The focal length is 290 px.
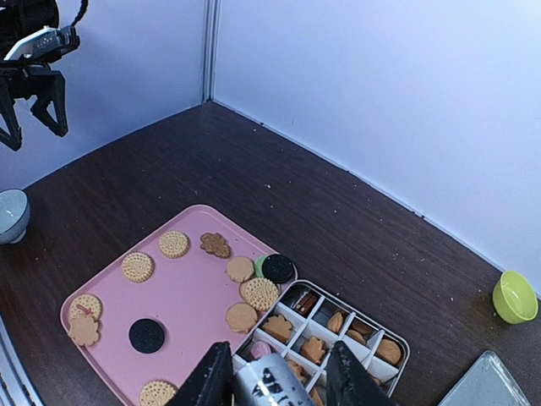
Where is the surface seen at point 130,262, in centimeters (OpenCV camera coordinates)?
(-21.0, 9.0, 37.7)

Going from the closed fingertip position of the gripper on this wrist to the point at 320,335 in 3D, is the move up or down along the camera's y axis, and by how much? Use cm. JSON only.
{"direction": "down", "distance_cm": 10.9}

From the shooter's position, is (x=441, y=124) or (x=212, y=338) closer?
(x=212, y=338)

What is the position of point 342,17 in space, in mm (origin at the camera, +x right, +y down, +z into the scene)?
(139, -375, 494)

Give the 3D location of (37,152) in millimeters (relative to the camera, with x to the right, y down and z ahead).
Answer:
(-524, -106, 477)

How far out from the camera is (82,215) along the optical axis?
0.433m

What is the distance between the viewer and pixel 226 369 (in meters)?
0.080

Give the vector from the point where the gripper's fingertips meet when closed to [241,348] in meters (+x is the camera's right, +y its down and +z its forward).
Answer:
(-0.039, 0.109, 0.196)

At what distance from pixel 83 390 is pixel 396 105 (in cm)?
70.3

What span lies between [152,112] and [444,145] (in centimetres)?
71.7

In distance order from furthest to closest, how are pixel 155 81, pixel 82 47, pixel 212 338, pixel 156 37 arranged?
pixel 155 81
pixel 156 37
pixel 82 47
pixel 212 338

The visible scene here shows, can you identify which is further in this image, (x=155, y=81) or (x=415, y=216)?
(x=155, y=81)

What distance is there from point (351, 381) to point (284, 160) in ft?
1.934

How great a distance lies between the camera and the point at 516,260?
48.1cm

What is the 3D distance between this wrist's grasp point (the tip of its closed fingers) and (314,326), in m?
0.253

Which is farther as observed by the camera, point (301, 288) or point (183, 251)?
point (183, 251)

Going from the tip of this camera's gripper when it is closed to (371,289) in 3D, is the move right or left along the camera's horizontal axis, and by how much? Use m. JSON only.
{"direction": "right", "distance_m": 0.153}

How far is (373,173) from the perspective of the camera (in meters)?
0.636

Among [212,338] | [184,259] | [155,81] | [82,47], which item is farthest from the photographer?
[155,81]

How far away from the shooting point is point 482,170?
0.466m

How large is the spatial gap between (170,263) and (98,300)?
123 millimetres

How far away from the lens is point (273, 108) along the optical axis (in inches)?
28.50

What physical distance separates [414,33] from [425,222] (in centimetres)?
38.8

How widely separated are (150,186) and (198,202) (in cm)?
10.4

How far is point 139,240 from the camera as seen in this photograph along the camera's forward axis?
0.423 m

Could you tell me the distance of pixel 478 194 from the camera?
19.36 inches

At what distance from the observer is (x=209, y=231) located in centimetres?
45.6
